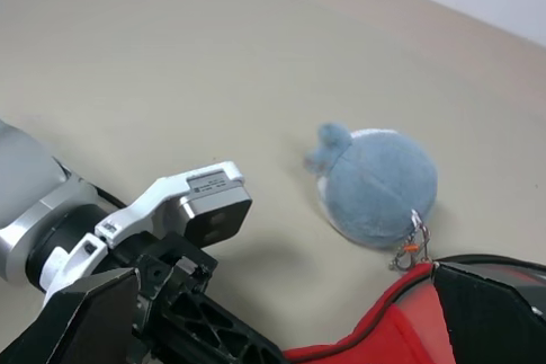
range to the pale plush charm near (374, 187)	27.6 cm.
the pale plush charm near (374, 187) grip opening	7.4 cm.
